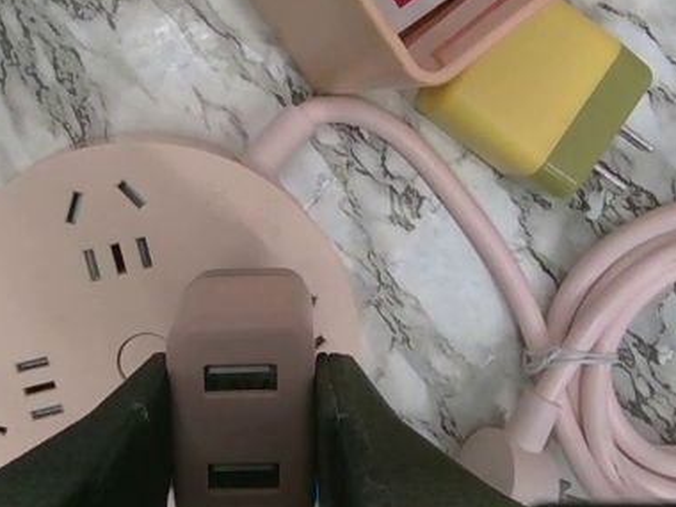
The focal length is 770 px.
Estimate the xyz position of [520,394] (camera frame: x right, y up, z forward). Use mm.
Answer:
(56, -44, 242)

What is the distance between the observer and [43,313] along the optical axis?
0.18 metres

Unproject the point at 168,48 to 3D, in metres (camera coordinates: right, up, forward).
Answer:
(-0.045, 0.054, 0.203)

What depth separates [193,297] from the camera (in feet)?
0.47

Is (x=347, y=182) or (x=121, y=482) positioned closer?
(x=121, y=482)

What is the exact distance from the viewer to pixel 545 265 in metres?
0.24

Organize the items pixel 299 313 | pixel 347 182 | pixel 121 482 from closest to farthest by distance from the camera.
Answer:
pixel 121 482 < pixel 299 313 < pixel 347 182

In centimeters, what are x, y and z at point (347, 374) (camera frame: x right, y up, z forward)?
(0.1, -2.0, 12.9)

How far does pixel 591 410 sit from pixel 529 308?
3.4 cm

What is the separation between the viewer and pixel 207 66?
0.675 ft

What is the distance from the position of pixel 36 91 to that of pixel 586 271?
161mm

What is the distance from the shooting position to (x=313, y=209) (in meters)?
0.22

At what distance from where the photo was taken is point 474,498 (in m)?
0.08

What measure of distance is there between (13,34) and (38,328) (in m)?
0.08

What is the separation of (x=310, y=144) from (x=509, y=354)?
89 millimetres

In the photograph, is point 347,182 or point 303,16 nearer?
point 303,16

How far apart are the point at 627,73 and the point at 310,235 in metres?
0.09

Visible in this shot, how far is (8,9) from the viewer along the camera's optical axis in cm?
19.3

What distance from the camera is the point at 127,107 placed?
0.20 meters

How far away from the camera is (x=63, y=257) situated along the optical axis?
0.18 metres

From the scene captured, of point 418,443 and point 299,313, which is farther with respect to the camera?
point 299,313

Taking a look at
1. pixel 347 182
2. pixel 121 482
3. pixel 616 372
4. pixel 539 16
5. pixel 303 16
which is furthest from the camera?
pixel 616 372

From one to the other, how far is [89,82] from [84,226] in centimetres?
4.6
